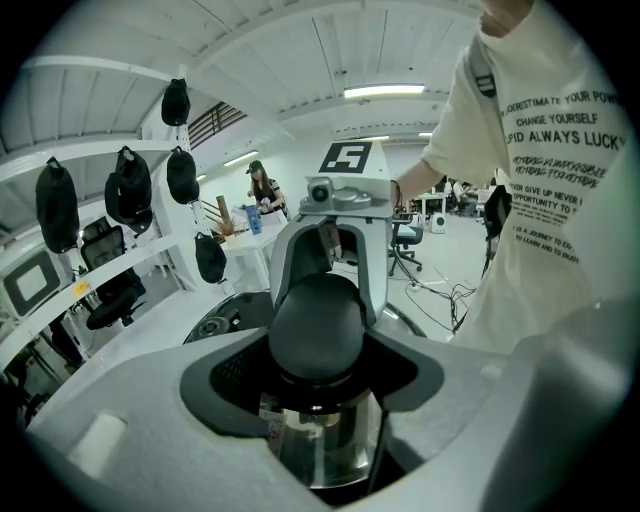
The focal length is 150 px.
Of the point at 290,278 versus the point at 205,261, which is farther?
the point at 205,261

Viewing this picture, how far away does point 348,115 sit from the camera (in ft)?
9.58

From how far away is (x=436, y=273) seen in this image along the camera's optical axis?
5.170 feet

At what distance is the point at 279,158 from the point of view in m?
3.90

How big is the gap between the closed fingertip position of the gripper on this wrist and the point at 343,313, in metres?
0.02

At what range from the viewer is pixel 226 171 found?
4.05 metres

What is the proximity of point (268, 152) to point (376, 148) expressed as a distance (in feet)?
16.14

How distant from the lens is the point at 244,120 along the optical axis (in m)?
2.54

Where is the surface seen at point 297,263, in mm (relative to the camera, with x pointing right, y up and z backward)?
(-18, -10, -152)

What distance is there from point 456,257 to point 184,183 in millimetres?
2978

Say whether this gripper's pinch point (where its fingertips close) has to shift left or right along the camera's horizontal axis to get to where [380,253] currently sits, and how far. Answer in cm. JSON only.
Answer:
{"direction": "right", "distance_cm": 4.5}

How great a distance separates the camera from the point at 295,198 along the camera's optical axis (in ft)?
13.88

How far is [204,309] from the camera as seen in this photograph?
698 mm

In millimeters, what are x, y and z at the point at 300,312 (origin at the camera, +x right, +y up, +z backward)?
(-10, -40, -98)

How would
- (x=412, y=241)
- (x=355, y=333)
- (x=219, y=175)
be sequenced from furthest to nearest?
(x=219, y=175) → (x=412, y=241) → (x=355, y=333)

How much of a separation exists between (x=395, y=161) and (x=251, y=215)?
206.71 inches

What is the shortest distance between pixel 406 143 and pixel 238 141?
207.04 inches

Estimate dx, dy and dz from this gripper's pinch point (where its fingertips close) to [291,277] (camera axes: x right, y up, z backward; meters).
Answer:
(-0.030, 0.032, -0.025)

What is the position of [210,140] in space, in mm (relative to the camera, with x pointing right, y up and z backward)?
(-2660, 2882, -2835)

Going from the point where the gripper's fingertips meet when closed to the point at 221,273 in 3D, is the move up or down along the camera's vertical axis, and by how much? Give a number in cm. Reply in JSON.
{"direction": "down", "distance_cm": 4.7}

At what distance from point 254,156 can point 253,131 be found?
35.63 inches

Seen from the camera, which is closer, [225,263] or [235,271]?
[225,263]

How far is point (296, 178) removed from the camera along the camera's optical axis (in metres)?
4.05

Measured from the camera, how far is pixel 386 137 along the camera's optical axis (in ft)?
11.63

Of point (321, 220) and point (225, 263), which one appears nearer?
point (321, 220)

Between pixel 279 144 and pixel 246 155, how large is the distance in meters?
1.00

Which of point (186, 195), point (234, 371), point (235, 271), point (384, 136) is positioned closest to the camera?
point (234, 371)
